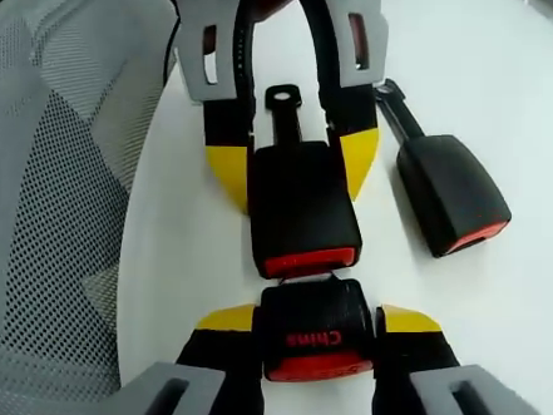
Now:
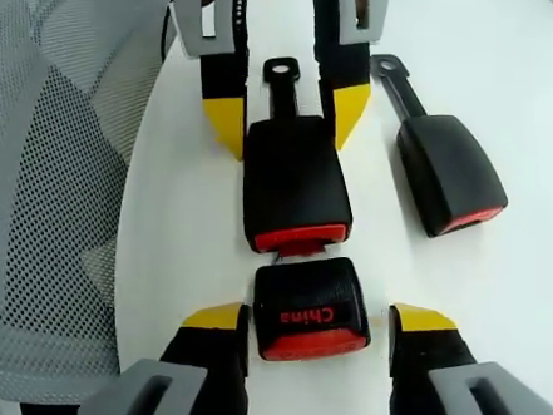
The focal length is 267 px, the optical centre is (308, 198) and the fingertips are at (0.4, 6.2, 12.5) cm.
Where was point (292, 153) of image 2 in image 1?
[296, 179]
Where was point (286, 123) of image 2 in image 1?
[290, 150]
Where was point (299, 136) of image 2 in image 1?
[303, 161]
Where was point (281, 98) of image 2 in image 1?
[284, 124]
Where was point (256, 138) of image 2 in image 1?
[261, 165]
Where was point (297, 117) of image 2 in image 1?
[301, 142]
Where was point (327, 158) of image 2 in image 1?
[334, 184]
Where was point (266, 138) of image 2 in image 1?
[271, 166]
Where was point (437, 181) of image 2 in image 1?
[439, 201]
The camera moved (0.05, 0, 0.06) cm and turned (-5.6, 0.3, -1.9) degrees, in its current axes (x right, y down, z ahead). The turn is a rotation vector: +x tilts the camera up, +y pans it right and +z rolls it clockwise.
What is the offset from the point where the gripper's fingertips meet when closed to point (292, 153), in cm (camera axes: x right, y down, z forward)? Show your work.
Same point in image 1: (296, 179)
Lens distortion: small
Corrected for the turn = (296, 179) rotated by (5.6, -0.3, 1.9) degrees = (296, 152)
Shift in x = 296 - 292 = 4 px, too small to triangulate
Depth ≈ 13.5 cm
Right of the camera = (x - centre x) · depth / focal length = (292 - 308) · 13.5 / 267 = -0.8 cm
Down from the camera = (y - centre y) · depth / focal length = (153 - 198) · 13.5 / 267 = -2.3 cm
Offset = (right, down, depth) - fingertips = (-0.8, -2.3, 13.5) - (0.4, 6.2, 12.5) = (-1.2, -8.5, 1.0) cm
Is that point where the fingertips would close? no
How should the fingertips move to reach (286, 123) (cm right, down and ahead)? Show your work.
Same point in image 1: (290, 150)
Lens distortion: small
Corrected for the turn = (290, 150) rotated by (5.6, -0.3, 1.9) degrees = (290, 122)
Shift in x = 290 - 286 = 4 px, too small to triangulate
Depth ≈ 14.5 cm
Right of the camera = (x - centre x) · depth / focal length = (286 - 308) · 14.5 / 267 = -1.2 cm
Down from the camera = (y - centre y) · depth / focal length = (123 - 198) · 14.5 / 267 = -4.1 cm
Offset = (right, down, depth) - fingertips = (-1.2, -4.1, 14.5) - (0.4, 6.2, 12.5) = (-1.6, -10.3, 2.0) cm
Is that point where the fingertips would close? no
